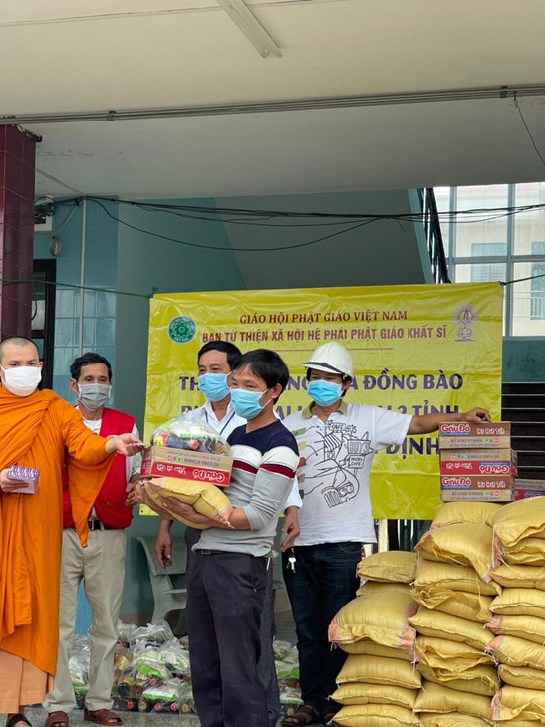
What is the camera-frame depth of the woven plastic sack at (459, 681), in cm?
412.1
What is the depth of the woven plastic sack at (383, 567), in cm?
450.8
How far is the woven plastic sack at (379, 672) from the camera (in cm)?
423.8
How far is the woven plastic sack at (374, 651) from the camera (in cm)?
427.0
